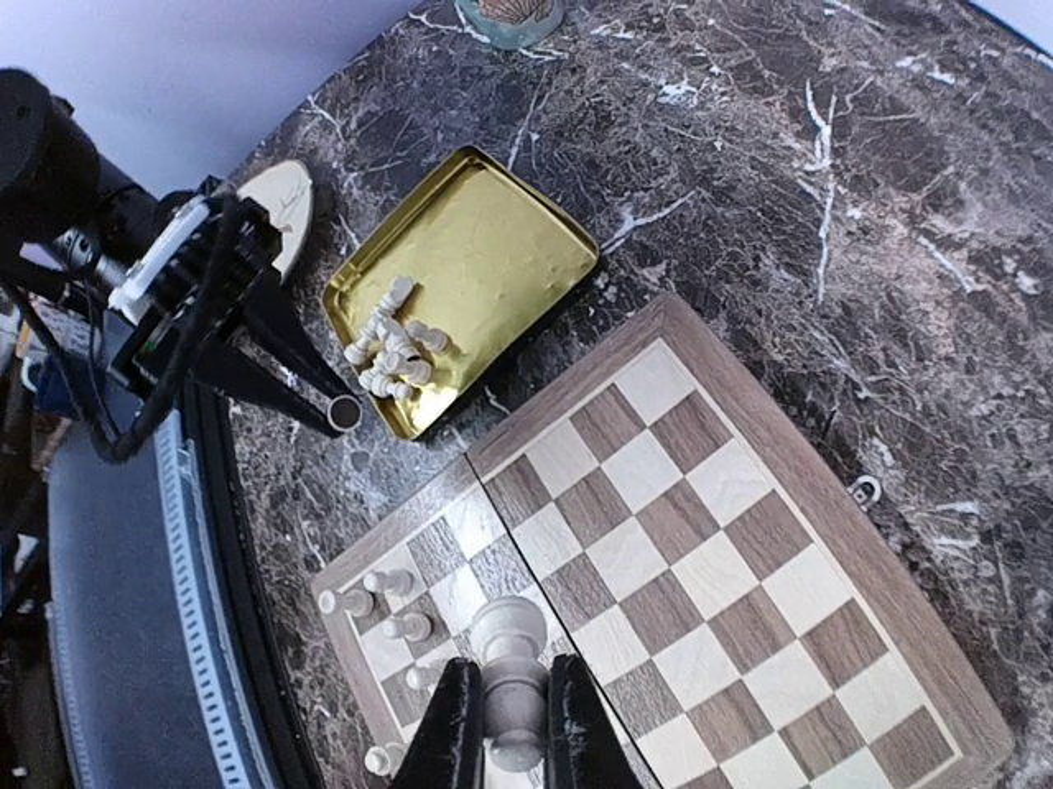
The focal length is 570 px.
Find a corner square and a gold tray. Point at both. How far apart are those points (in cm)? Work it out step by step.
Corner square: pixel (561, 459), depth ≈ 28.4 cm
Gold tray: pixel (491, 253), depth ≈ 37.8 cm
Gap across the image ≈ 13.5 cm
Depth gap = 37.8 − 28.4 = 9.4 cm
Total distance = √(gap across the image² + depth gap²) = √(13.5² + 9.4²) = 16.5 cm
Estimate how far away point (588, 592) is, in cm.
25.6
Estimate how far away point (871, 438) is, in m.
0.237
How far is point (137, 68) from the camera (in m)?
0.512
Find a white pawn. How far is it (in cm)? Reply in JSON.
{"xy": [412, 625], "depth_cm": 28.2}
